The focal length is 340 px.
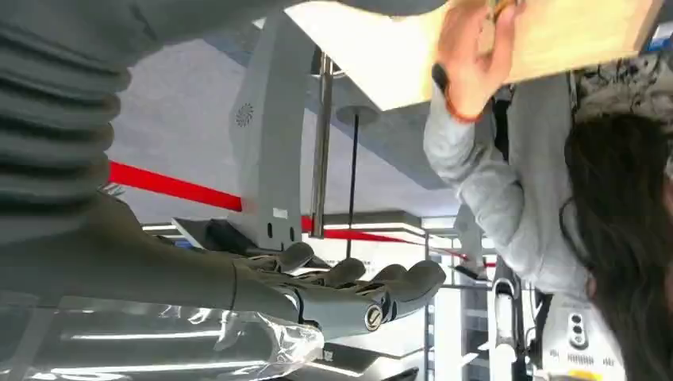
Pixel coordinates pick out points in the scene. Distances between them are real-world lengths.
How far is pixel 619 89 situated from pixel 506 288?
1.31m

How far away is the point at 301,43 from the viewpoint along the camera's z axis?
132.3cm

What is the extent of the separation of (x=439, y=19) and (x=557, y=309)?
1.53 metres

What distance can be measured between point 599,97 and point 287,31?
3.389ft

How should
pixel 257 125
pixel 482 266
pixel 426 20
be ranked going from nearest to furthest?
1. pixel 426 20
2. pixel 257 125
3. pixel 482 266

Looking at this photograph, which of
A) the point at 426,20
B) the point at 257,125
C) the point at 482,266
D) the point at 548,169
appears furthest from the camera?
the point at 482,266

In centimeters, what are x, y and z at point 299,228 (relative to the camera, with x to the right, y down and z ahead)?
(-13.2, 12.3, 120.8)

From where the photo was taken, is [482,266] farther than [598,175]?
Yes

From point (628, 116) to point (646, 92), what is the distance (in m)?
0.05

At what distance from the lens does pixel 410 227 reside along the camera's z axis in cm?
585.1

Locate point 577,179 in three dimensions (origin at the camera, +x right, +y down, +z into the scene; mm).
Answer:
(378, -21, 536)

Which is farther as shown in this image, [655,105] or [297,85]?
[297,85]

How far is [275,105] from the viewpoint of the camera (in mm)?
1208

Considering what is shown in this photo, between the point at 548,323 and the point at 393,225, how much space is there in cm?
433.8

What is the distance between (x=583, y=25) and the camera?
40.0 cm

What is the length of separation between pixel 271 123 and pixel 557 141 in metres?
0.87

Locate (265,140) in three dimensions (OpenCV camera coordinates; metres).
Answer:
(-0.240, -0.178, 1.153)

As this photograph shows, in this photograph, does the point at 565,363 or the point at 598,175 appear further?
the point at 565,363

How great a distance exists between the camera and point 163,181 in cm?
93.0

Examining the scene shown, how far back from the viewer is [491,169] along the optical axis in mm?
580

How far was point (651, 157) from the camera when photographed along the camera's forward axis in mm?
509

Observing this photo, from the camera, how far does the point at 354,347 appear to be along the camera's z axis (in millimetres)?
5523

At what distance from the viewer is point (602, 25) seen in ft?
1.30
